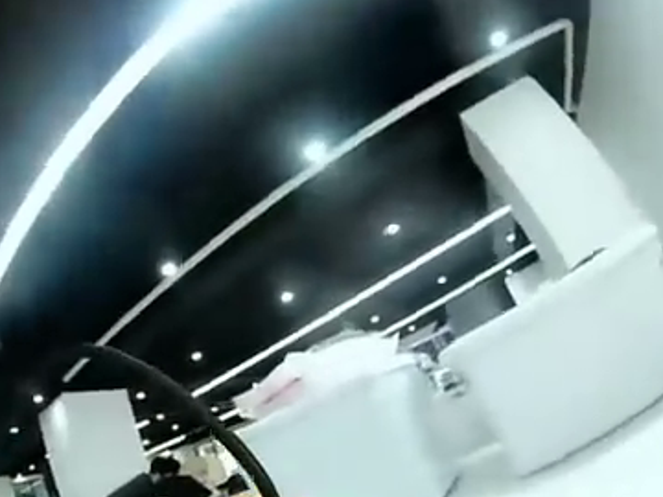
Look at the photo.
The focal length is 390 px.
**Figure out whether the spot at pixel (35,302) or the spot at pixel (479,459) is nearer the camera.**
spot at pixel (479,459)

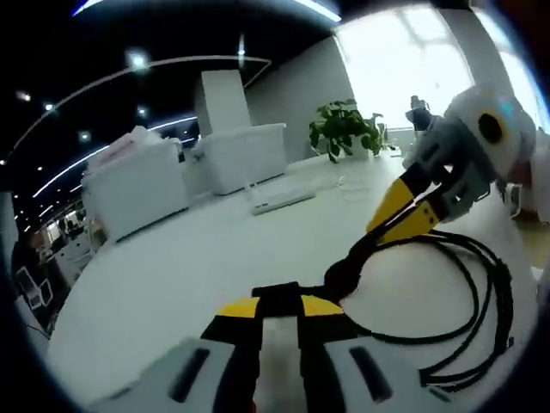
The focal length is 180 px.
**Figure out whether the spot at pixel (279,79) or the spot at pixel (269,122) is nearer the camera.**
spot at pixel (279,79)

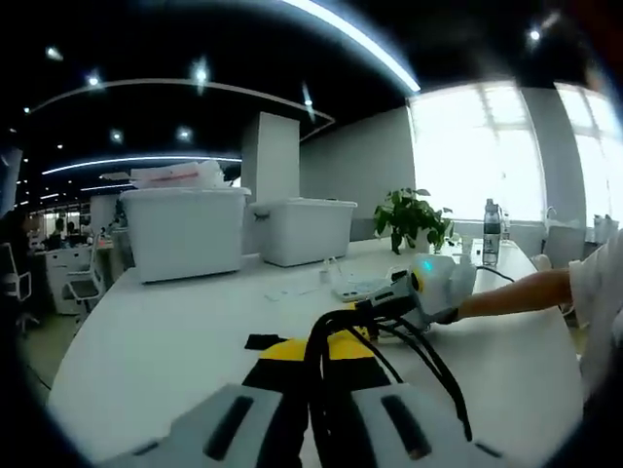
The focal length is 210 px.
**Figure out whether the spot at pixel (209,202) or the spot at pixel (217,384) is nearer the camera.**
spot at pixel (217,384)

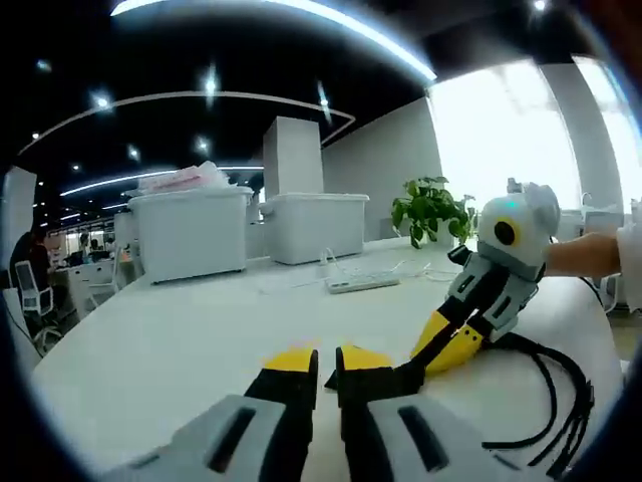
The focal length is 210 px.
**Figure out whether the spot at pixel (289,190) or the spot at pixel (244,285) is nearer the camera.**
spot at pixel (244,285)

